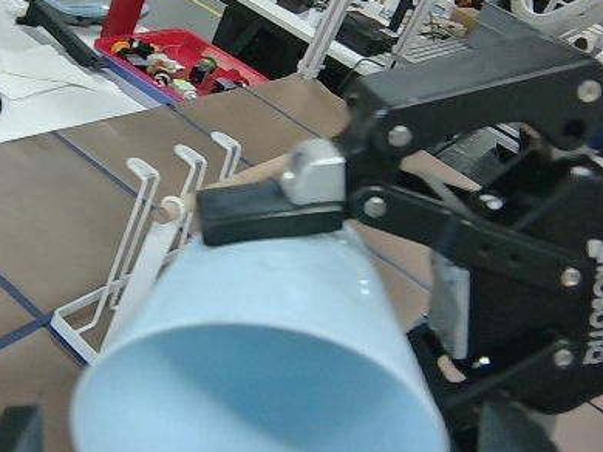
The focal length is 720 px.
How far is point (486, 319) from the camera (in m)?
0.204
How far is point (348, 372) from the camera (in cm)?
18.6
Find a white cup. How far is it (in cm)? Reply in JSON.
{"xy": [258, 398], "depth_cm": 19.7}
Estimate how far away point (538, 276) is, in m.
0.197
